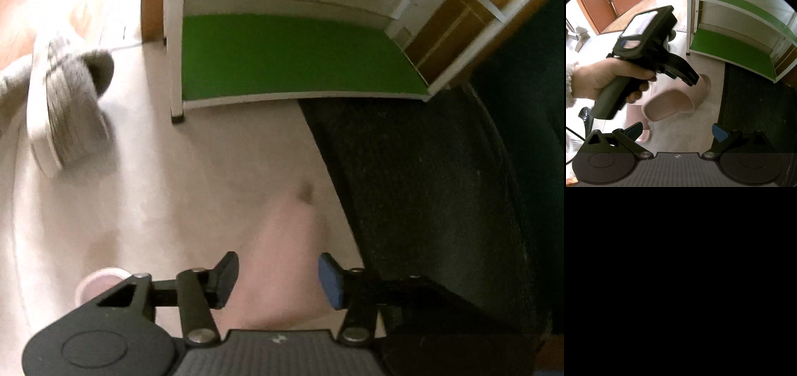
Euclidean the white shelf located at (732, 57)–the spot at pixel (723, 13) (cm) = 23.5
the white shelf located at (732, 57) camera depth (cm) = 40.4
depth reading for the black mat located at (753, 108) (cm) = 36.2
